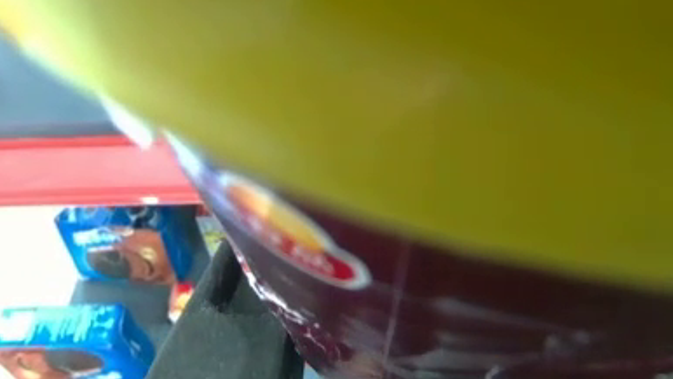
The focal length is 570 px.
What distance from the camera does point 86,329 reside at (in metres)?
0.576

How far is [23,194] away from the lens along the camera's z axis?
329mm

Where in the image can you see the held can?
(520,79)

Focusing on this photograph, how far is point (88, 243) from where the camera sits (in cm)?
64.1

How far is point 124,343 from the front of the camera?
587 millimetres

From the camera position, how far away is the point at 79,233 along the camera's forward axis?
2.078ft

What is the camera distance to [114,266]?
2.171ft

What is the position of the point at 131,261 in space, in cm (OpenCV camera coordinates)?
(-21.9, 7.7, 65.0)

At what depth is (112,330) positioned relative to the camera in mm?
574

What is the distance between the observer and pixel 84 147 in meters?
0.317
